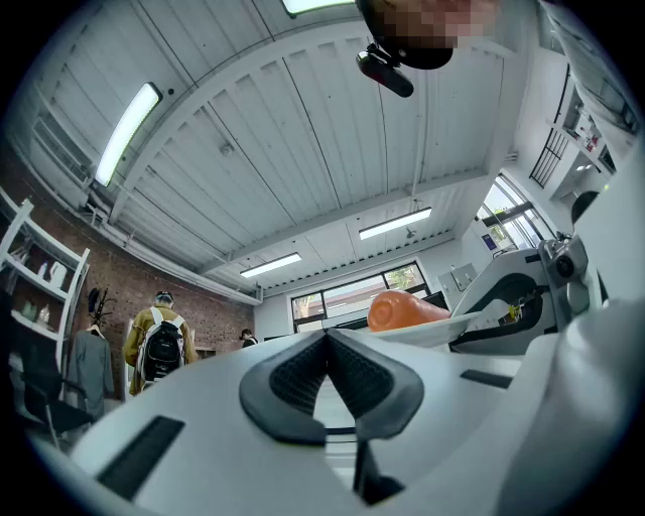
Can you tell me which is farther away, the carrot at (402, 309) or the point at (232, 259)?
Seen from the camera, of the carrot at (402, 309) and the point at (232, 259) the further one is the point at (232, 259).
For this image, determine the depth of the point at (285, 204). Give it in m.
Judging by eye, the point at (285, 204) is 1.94 meters from the camera.
Taking depth into account, what's the distance between the carrot at (402, 309) and the point at (413, 127) in m?
distance from the carrot at (402, 309) to the point at (413, 127) is roughly 2.11 meters
the depth at the point at (325, 254) in m?
The point at (325, 254) is at a depth of 3.15 meters.
Can you measure the point at (232, 259) to the point at (285, 204) in m?
The 3D distance between the point at (232, 259) and the point at (285, 204) comes to 1.41 meters.
in the picture how much farther away the point at (254, 296) is than the point at (413, 127)
Give it in m.
The depth of the point at (254, 296) minus the depth of the point at (413, 127) comes out to 2.69 meters.
